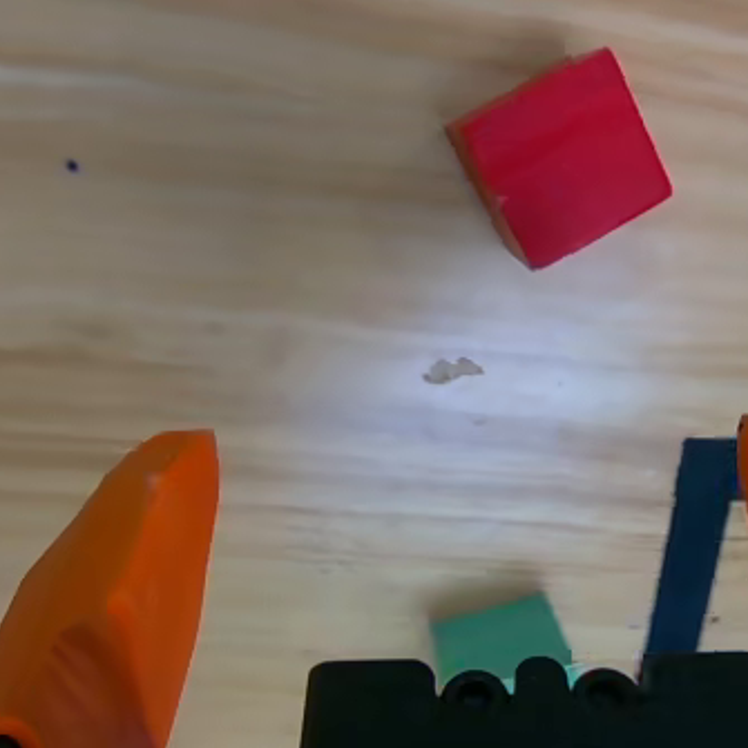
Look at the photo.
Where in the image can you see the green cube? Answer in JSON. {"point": [501, 637]}
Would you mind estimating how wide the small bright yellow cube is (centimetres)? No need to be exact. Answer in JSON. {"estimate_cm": null}
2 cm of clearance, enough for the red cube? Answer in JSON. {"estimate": false}
